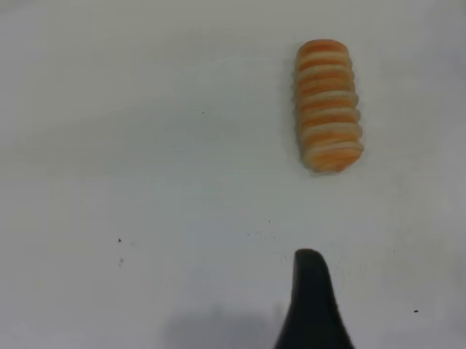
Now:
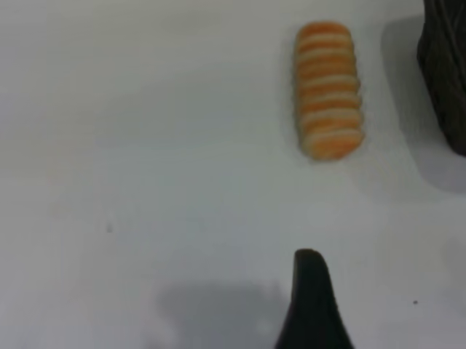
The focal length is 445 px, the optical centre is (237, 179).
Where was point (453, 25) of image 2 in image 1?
moved
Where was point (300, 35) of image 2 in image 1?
[301, 53]
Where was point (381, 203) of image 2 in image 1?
[381, 214]
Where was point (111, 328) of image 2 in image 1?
[117, 337]
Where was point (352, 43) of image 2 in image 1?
[349, 61]
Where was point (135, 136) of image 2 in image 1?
[142, 150]
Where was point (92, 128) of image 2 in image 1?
[100, 143]
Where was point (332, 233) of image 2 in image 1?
[333, 243]
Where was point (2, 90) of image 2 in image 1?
[15, 107]
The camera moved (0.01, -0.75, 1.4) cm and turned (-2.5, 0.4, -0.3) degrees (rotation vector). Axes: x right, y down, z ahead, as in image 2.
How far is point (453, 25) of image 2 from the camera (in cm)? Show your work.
Match in image 1: it moved, so can't triangulate
Estimated depth ≈ 35.8 cm
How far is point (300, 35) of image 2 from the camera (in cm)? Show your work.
Match in image 1: (301, 53)
Lens distortion: small
Without the rotation = (301, 53) rotated by (2.5, -0.4, 0.3) degrees = (299, 32)
Parallax in y = 32 - 35 = -3 px, too small to triangulate
Estimated depth ≈ 46.6 cm
